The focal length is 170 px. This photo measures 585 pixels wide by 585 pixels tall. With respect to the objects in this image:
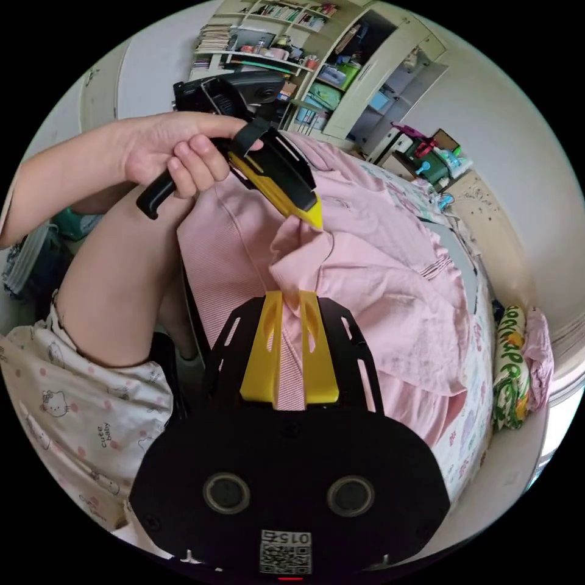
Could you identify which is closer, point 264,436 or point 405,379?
point 264,436

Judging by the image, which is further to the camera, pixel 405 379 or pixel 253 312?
pixel 405 379

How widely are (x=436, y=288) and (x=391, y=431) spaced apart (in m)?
0.50

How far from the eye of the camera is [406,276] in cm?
30.5

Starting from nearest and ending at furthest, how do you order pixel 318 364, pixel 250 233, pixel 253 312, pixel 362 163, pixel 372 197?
pixel 318 364, pixel 253 312, pixel 250 233, pixel 372 197, pixel 362 163

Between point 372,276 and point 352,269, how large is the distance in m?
0.04

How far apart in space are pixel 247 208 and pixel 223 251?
0.08 metres

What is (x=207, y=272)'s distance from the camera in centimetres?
19.2

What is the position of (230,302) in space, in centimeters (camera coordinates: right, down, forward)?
(-6.7, 0.7, 18.7)

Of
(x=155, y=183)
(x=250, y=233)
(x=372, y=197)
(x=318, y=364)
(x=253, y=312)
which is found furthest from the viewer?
(x=372, y=197)

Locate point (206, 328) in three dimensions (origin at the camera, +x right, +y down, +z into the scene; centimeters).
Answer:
(-9.0, 3.5, 17.2)

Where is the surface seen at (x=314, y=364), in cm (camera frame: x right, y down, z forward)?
(1.1, 3.0, 7.1)

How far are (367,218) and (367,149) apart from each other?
9.400 feet

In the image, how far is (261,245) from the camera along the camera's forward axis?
8.57 inches

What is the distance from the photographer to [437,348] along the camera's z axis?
0.28 meters

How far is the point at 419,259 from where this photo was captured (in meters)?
0.39

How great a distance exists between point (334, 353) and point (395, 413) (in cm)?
24.2

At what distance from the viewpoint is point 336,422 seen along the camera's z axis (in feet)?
0.15

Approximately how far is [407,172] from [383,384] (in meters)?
2.30

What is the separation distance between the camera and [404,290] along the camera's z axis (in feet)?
0.95

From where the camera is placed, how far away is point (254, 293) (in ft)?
0.64

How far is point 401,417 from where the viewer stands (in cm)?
19.7

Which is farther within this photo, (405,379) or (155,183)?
(405,379)
